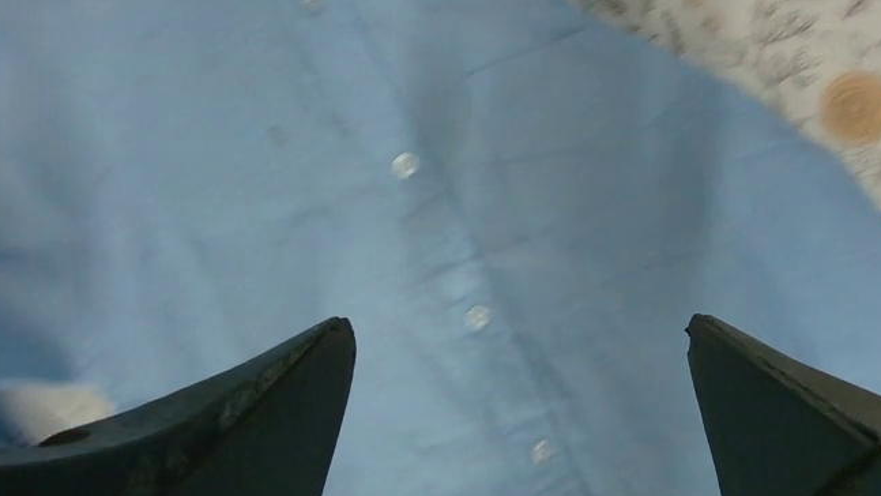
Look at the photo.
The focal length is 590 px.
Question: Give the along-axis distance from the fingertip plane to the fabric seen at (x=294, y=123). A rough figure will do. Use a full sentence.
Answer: The approach depth from the fingertips to the fabric seen at (x=294, y=123) is about 19 centimetres.

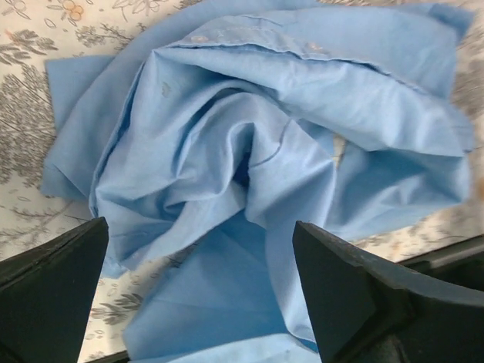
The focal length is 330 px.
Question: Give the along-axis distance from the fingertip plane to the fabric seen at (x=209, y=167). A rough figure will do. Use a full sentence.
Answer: The approach depth from the fingertips to the fabric seen at (x=209, y=167) is about 7 centimetres.

